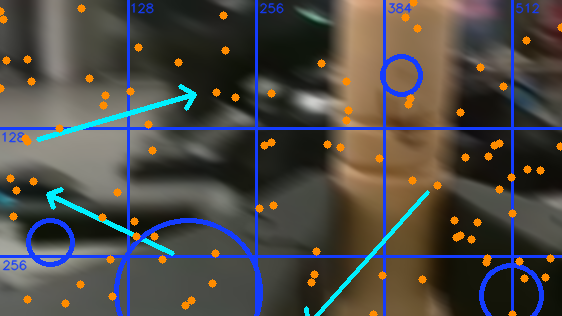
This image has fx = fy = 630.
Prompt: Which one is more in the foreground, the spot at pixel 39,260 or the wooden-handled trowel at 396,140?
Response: The wooden-handled trowel at 396,140 is the nearer one.

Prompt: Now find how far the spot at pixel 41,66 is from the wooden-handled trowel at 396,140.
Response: roughly 5549 millimetres

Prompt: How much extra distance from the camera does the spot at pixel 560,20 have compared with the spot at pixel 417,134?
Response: 4749 millimetres behind.

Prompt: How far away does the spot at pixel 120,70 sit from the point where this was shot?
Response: Roughly 5408 millimetres from the viewpoint.

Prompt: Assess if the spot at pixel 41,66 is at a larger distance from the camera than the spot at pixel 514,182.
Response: Yes.

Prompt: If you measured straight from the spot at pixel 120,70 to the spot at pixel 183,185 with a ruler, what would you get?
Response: About 4758 millimetres.

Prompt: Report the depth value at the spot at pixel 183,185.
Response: Roughly 878 millimetres.

